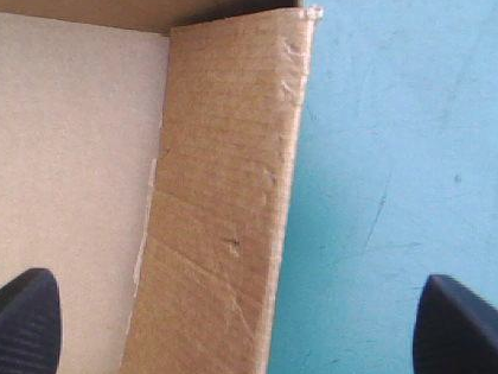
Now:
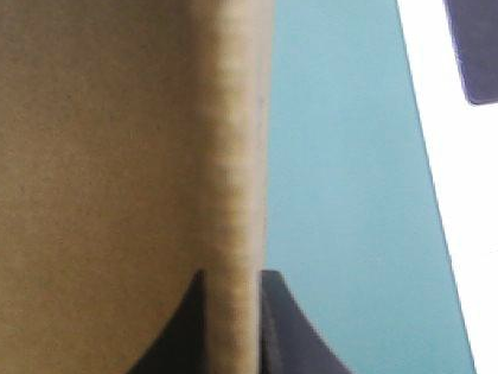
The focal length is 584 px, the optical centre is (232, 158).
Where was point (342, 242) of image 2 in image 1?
out of view
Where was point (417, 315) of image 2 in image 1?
out of view
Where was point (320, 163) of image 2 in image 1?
out of view
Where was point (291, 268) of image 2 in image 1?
out of view
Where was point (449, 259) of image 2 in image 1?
out of view
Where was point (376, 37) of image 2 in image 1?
out of view
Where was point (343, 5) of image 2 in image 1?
out of view
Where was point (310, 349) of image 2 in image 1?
on the gripper
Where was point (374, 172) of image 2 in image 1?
out of view
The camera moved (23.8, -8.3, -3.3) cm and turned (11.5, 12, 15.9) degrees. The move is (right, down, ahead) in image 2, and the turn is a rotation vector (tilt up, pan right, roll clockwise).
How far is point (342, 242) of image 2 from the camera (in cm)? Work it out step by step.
Same point in image 1: out of view, so can't triangulate
Estimated depth: about 37.4 cm
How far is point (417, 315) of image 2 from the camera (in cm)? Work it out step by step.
Same point in image 1: out of view, so can't triangulate
Estimated depth: about 37.2 cm
